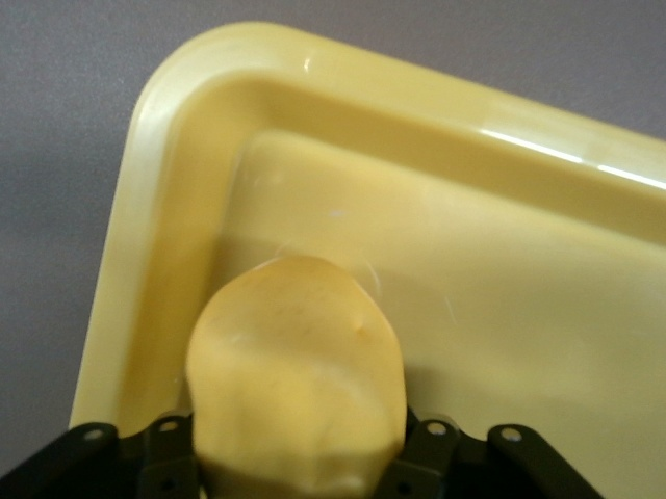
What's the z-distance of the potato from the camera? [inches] The potato has a depth from the camera of 3.9 inches.
